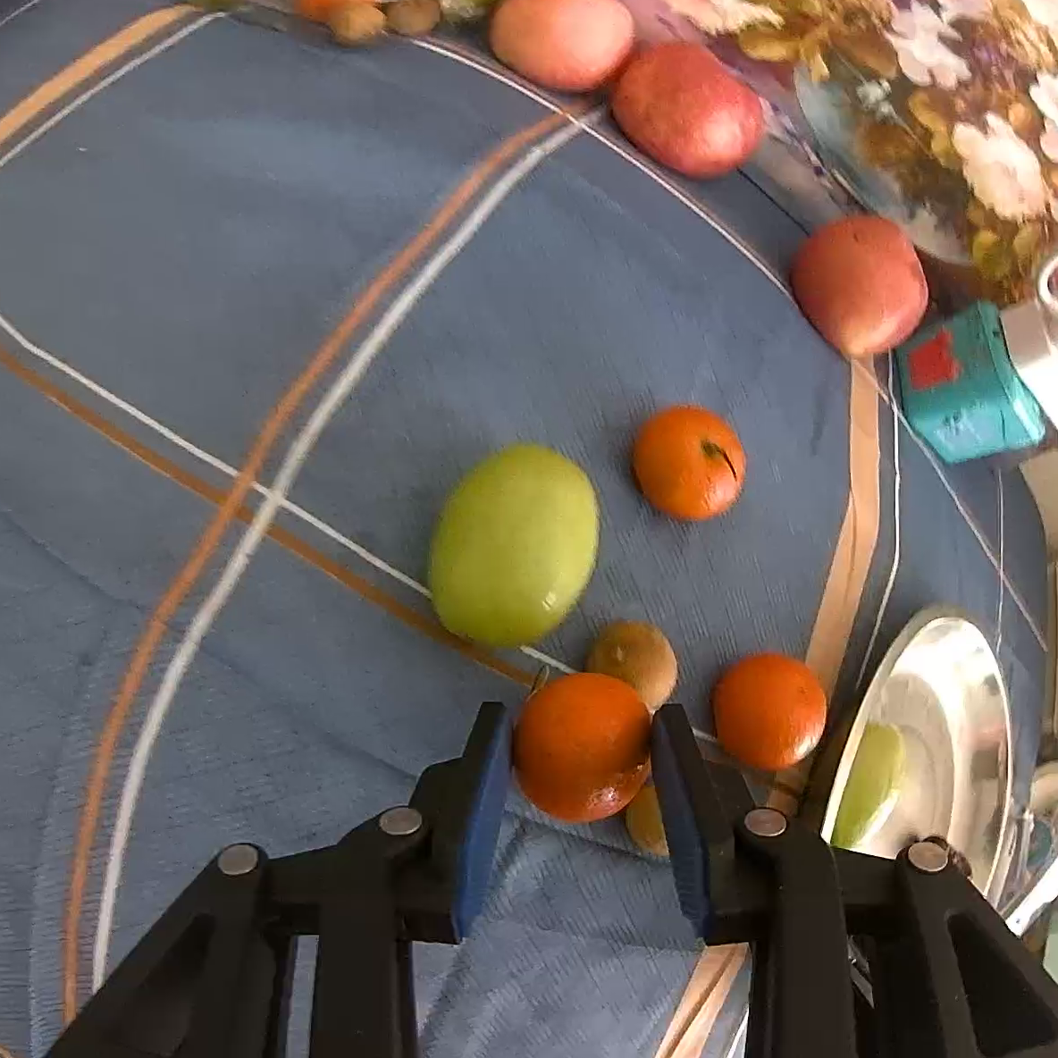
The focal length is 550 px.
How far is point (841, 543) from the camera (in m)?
0.222
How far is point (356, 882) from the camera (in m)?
0.062
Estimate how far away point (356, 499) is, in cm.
13.5
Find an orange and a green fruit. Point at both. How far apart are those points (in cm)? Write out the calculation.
Orange: at (583, 732), depth: about 11.3 cm
Green fruit: at (518, 530), depth: about 12.3 cm
Offset in the image plane: about 4.6 cm
Depth offset = 12.3 - 11.3 = 1.0 cm
Total distance = sqrt(offset in the image plane^2 + depth offset^2) = sqrt(4.6^2 + 1.0^2) = 4.7 cm
